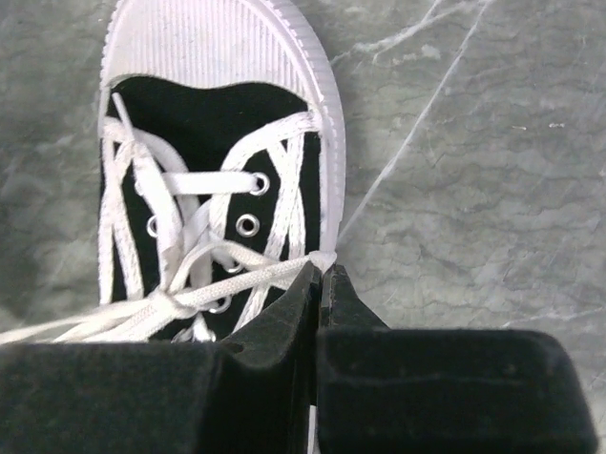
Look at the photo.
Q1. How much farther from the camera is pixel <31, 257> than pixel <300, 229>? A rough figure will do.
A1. 0.06m.

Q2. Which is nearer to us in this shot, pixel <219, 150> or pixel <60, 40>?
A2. Pixel <219, 150>.

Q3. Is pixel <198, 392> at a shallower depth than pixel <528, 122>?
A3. Yep.

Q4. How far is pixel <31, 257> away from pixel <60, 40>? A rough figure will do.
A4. 0.10m.

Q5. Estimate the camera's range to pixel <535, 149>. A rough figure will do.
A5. 0.18m.

